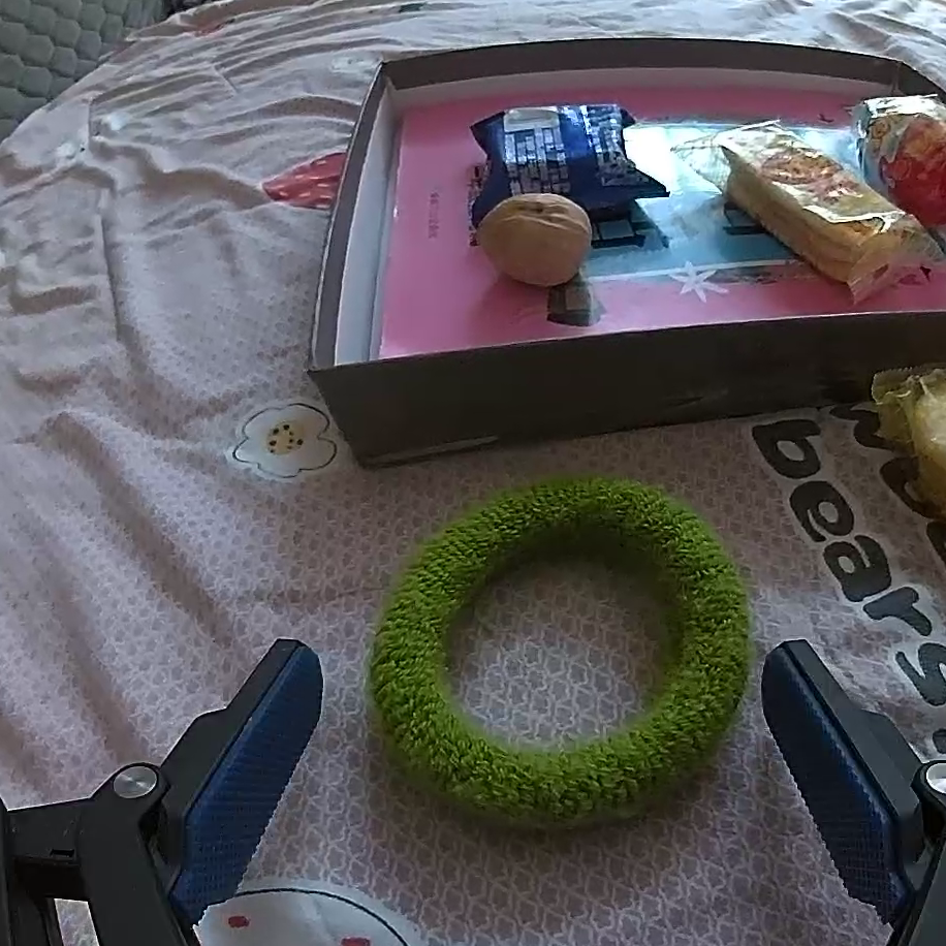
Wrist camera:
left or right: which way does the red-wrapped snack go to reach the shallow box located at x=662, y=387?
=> left
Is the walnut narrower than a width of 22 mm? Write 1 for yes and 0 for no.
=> 0
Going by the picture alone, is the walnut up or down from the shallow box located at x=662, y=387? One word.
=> up
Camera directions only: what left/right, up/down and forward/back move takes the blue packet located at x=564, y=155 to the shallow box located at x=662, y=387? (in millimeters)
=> 23 mm to the right, 93 mm down, 49 mm back
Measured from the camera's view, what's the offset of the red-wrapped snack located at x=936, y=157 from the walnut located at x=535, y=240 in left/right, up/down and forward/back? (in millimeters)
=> 151 mm to the right, 50 mm up, 4 mm forward
